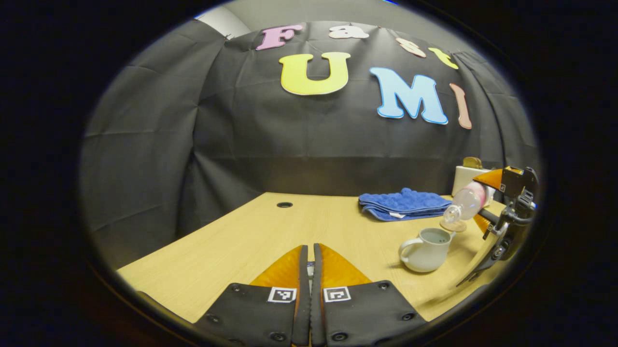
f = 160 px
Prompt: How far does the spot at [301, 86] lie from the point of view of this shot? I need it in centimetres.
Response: Roughly 56.2 centimetres.

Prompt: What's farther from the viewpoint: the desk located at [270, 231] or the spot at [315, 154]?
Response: The spot at [315, 154].

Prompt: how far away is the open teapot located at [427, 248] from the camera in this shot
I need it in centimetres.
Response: Roughly 15.6 centimetres.

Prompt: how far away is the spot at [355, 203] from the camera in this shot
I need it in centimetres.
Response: Roughly 55.6 centimetres.

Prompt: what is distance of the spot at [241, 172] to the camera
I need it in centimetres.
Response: Roughly 67.6 centimetres.

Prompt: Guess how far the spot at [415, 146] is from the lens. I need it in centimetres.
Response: Roughly 54.1 centimetres.

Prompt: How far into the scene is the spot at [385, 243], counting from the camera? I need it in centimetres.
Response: Roughly 27.4 centimetres.

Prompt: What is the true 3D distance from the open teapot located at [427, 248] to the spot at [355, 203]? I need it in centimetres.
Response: Roughly 40.0 centimetres.

